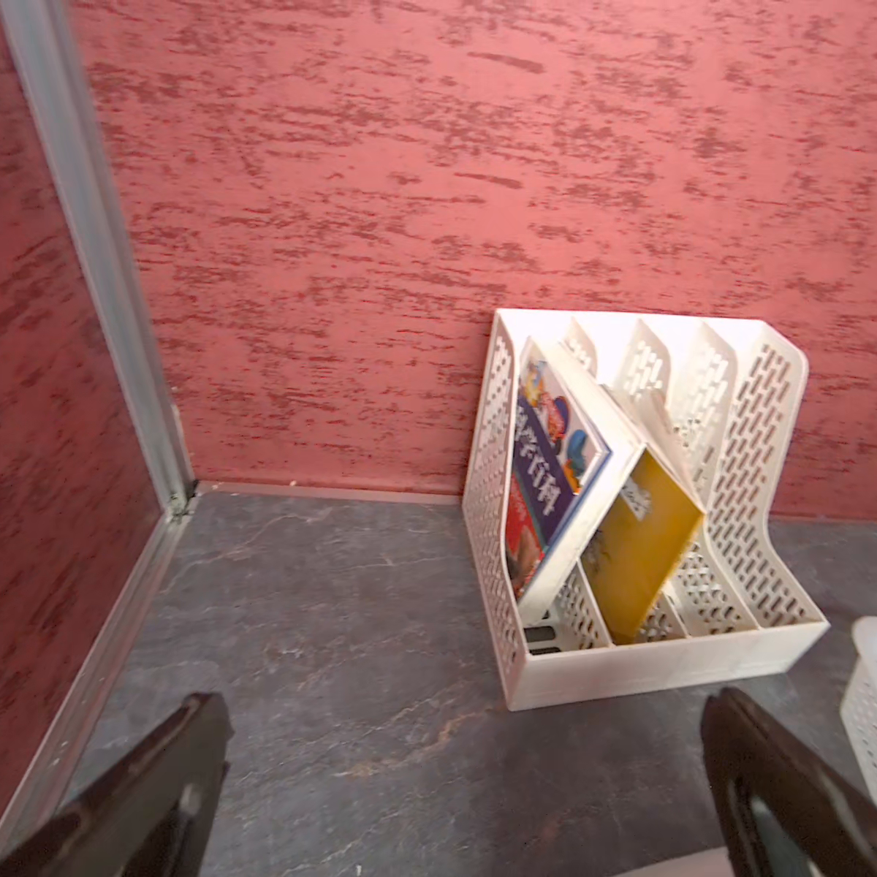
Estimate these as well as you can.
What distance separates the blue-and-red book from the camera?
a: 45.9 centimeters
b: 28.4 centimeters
a
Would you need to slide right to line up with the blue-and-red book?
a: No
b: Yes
b
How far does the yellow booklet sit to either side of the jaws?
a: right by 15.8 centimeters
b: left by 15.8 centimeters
a
